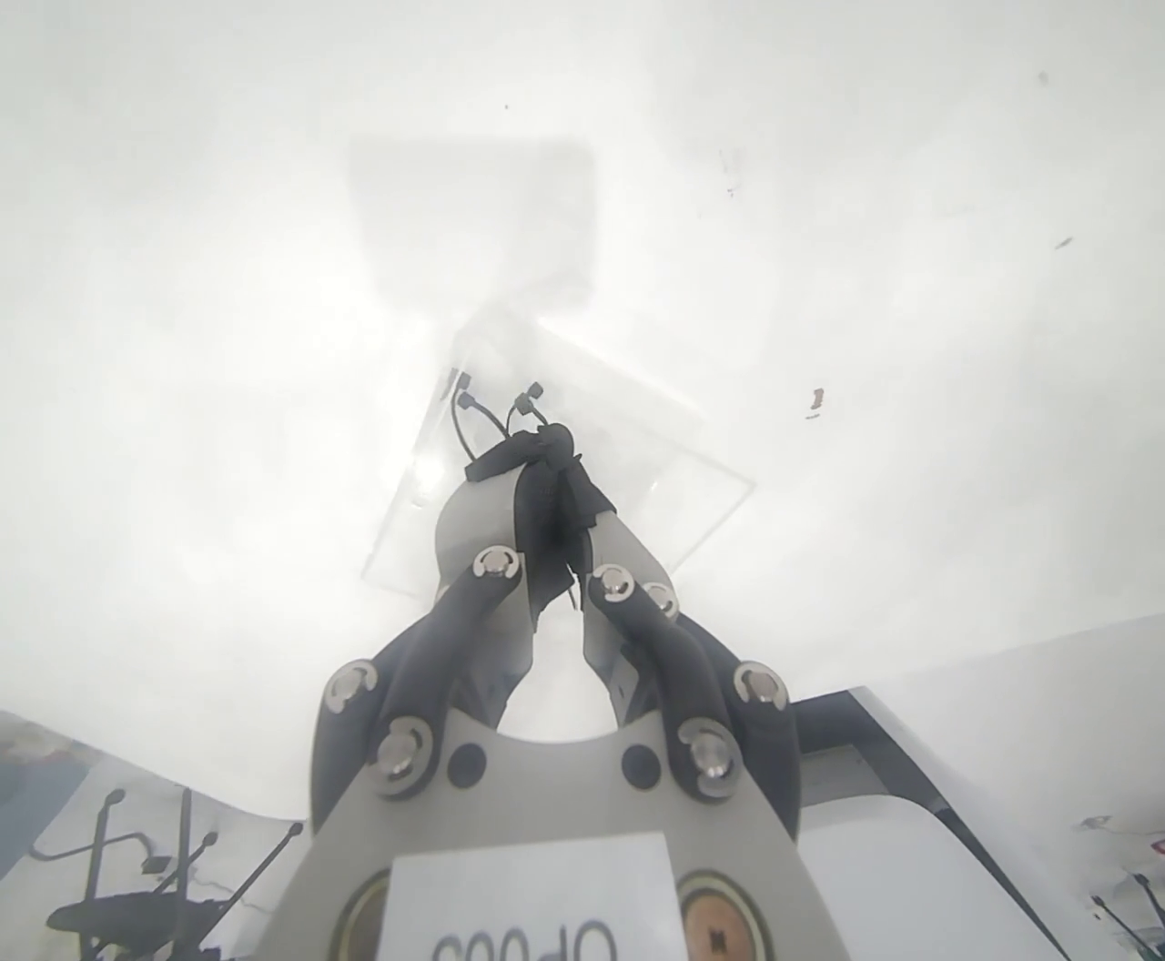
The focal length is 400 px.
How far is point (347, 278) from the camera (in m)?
0.126
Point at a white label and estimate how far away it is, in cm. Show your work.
Location: (601, 899)
Endpoints: (388, 897), (676, 897)
Span in pixels = 676 - 388 = 288 px
Physical span ~ 3.3 cm
Distance = focal length * physical span / span in pixels = 400 * 3.3 / 288 = 4.6 cm
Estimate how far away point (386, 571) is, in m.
0.193
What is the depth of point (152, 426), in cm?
15.1
